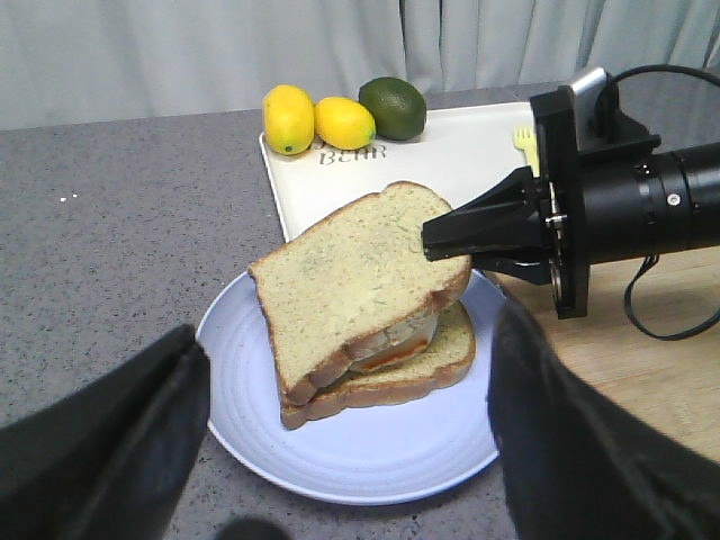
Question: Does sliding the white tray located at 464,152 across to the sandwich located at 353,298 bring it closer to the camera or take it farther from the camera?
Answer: Closer

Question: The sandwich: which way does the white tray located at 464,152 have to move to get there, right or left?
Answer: Left

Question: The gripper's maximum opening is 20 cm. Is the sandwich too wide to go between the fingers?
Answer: No

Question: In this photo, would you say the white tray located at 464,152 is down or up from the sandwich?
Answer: Up

